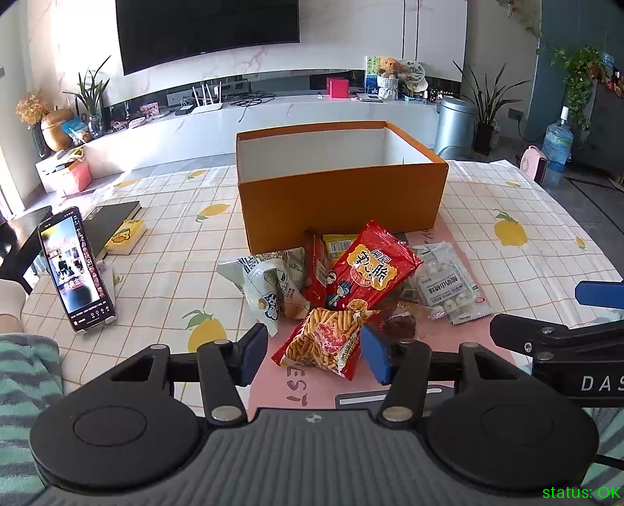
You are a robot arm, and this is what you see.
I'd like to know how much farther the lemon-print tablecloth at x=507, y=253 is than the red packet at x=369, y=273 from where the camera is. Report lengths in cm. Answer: Estimated 9.4 cm.
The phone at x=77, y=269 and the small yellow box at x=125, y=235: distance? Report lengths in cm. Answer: About 14.4 cm.
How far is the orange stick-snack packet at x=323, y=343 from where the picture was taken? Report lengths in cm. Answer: Maybe 23.6 cm.
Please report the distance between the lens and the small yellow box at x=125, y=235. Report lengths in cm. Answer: I'd estimate 40.7 cm.
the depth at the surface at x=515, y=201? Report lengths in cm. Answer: Around 51.3 cm.
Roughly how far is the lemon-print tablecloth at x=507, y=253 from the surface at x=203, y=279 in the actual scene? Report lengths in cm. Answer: 45.9 cm
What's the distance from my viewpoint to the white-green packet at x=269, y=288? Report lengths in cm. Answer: Roughly 28.1 cm from the viewpoint.
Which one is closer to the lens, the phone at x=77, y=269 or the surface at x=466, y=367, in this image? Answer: The surface at x=466, y=367, I think.
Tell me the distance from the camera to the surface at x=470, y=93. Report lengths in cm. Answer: Its depth is about 167.4 cm.
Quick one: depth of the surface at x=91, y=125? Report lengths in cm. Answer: The surface at x=91, y=125 sits about 143.2 cm away.
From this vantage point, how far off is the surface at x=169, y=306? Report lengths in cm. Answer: 33.2 cm or so.
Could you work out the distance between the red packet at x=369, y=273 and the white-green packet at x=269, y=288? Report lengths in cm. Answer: They're about 10.3 cm apart.
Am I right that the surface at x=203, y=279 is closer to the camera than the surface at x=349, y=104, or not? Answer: yes
